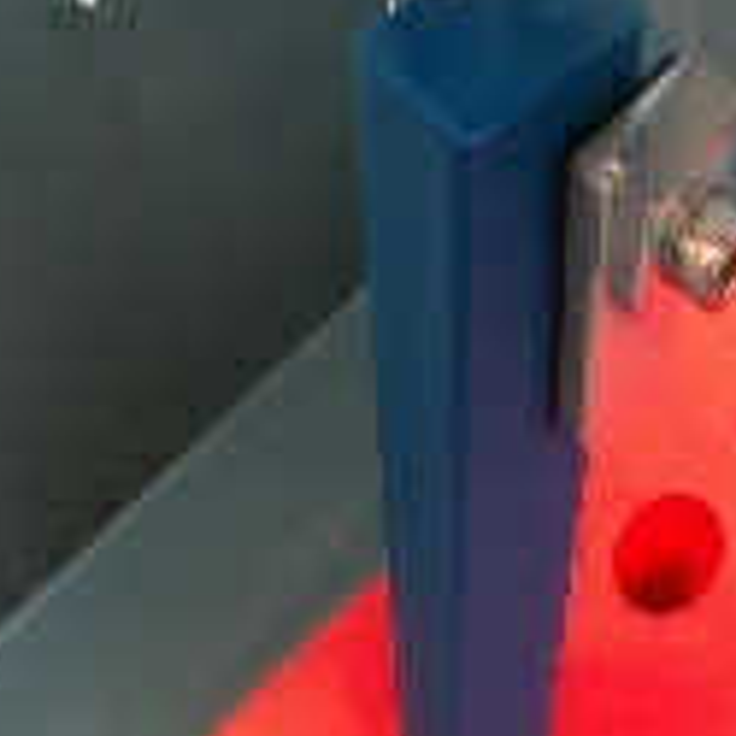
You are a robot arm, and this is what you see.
Question: Estimate how far from the lens the surface at 668,709 is.
Answer: Its depth is about 22.4 centimeters.

Question: Next, the distance between the surface at 285,244 and the surface at 368,691.
Answer: Straight line: 15.5 centimeters.

Question: Please report the distance between the lens and the surface at 656,226.
Answer: That's 11.1 centimeters.

Question: How far is it from the surface at 656,226 over to the surface at 615,638?
Answer: Straight line: 14.4 centimeters.

Question: How far away from the viewer does the surface at 615,638 sit?
Answer: Maybe 23.5 centimeters.

Question: the surface at 285,244 further than 56 centimeters from cam
Answer: no

Question: what is distance of the surface at 368,691 to the camera
Answer: Close to 23.0 centimeters.

Question: Is it the surface at 656,320 or the surface at 108,138 that's farther from the camera?
Answer: The surface at 108,138 is further.

